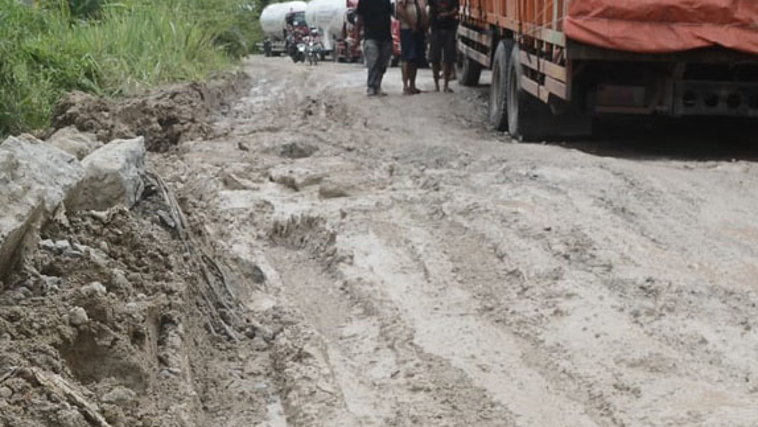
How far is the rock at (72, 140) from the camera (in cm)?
595.3
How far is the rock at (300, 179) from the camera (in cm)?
775.8
